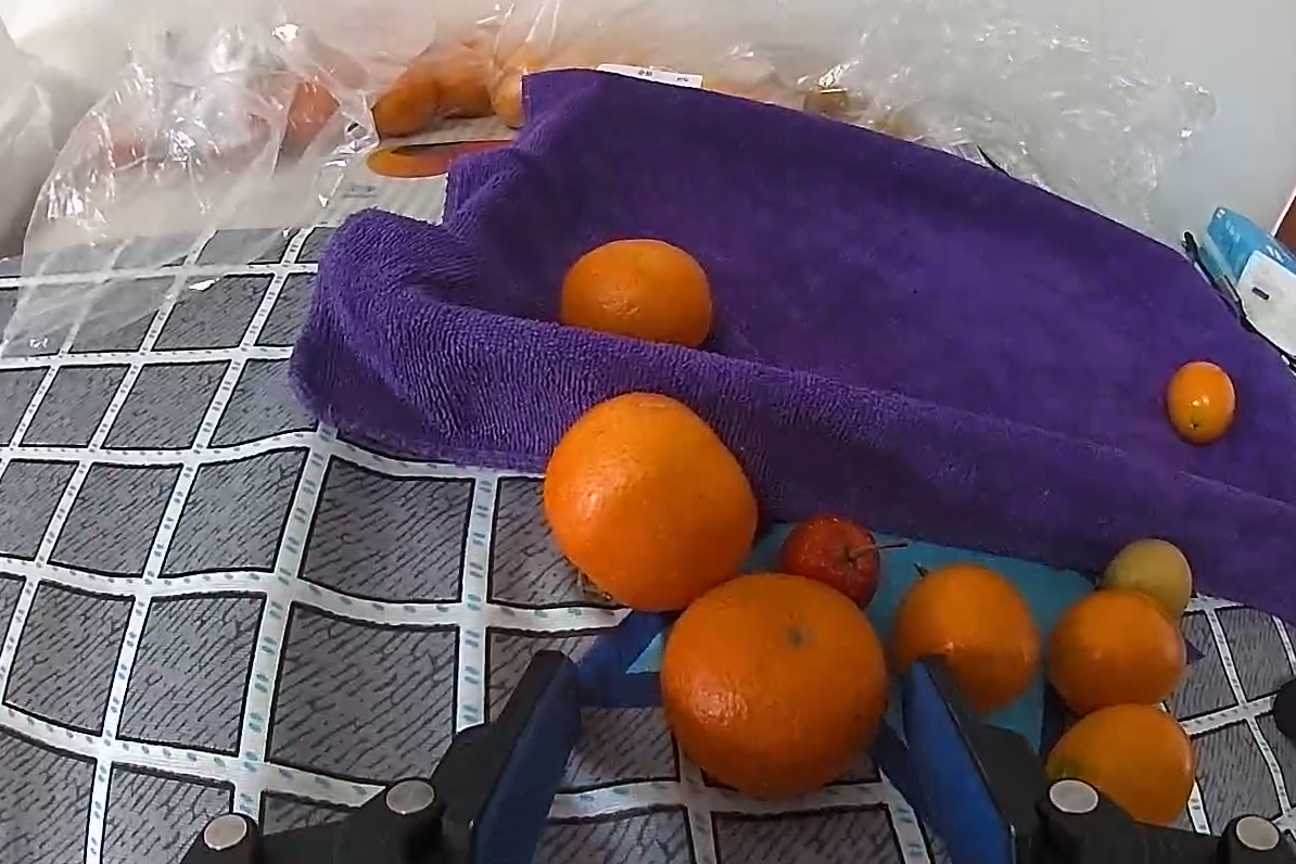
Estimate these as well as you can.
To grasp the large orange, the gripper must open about 4 cm.
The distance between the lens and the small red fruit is 13 cm.
